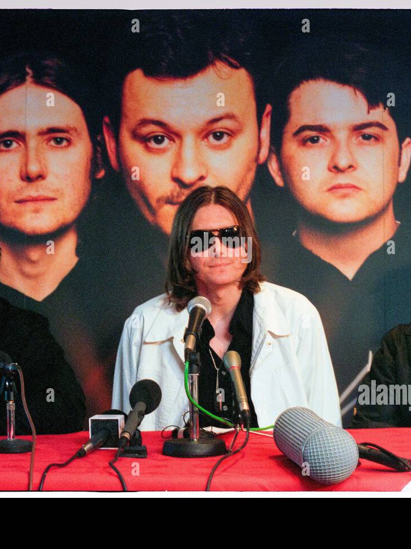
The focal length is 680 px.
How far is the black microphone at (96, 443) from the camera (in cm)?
280.3
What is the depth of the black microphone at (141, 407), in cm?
285.7
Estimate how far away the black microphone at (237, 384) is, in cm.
261.3
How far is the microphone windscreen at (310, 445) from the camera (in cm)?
248.6
